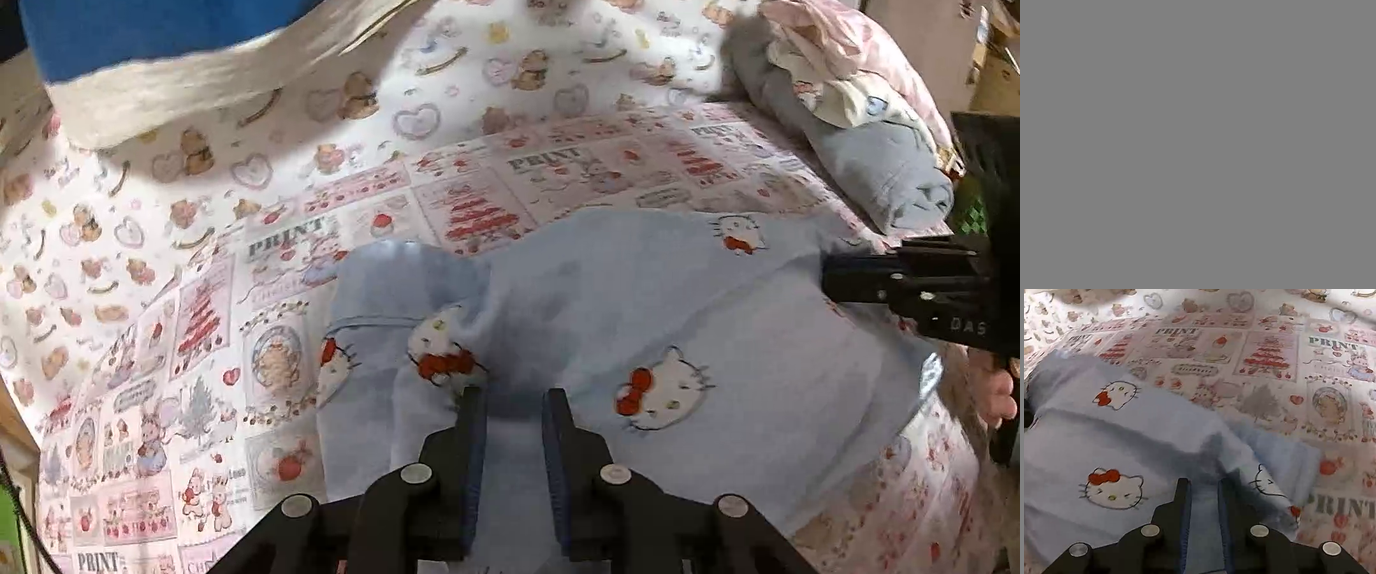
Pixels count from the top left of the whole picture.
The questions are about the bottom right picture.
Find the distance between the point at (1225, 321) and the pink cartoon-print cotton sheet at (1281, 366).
approximately 102 mm

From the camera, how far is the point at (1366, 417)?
approximately 143 mm

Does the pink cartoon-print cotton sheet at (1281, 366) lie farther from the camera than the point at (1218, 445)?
yes

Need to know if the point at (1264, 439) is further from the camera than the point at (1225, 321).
no

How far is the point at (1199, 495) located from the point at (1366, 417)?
approximately 134 mm

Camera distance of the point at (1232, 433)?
approximately 125 mm

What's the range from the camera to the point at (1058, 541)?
approximately 105 mm

